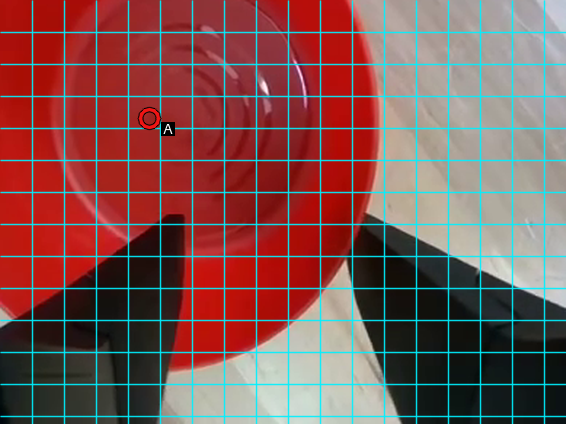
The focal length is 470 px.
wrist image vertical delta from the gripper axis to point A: 1.4 centimeters up
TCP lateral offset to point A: 3.7 centimeters left
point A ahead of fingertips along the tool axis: 5.2 centimeters
